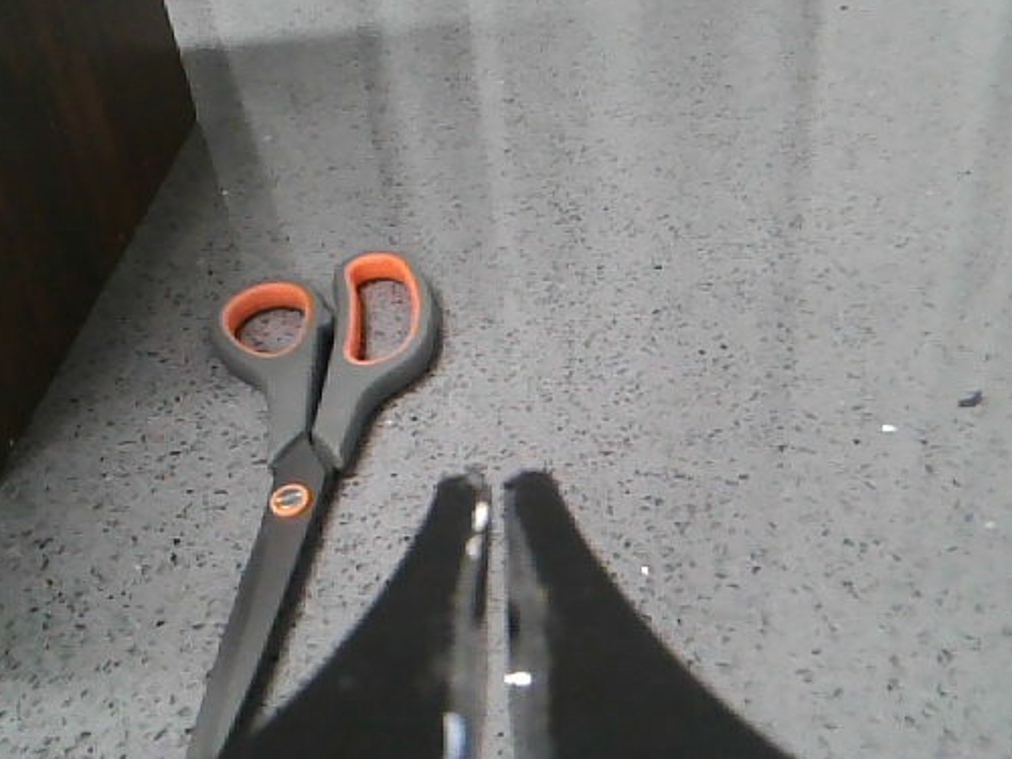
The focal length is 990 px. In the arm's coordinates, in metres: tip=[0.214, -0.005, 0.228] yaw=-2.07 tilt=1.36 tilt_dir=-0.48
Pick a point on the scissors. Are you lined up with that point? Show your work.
Scissors: pixel (322, 395)
Going straight down, the gripper lands: below the picture
Error right in the picture ≈ -0.063 m
Error up in the picture ≈ 0.156 m
Picture right, in the arm's axes = (cos(yaw), sin(yaw)) = (cos(-2.07), sin(-2.07)) = (-0.479, -0.878)
Picture up, in the arm's axes = (-sin(yaw), cos(yaw)) = (0.878, -0.479)
Move = error right × picture right + error up × picture up = -0.063 × (-0.479, -0.878) + 0.156 × (0.878, -0.479) = (0.167, -0.019) m
New position = tip + move = (0.214, -0.005) + (0.167, -0.019) = (0.381, -0.024) m
Distance to move = √(0.167² + (-0.019)²) = 0.168 m
Lined up (within 0.02 m)? 0.168 ≥ 0.02, so no
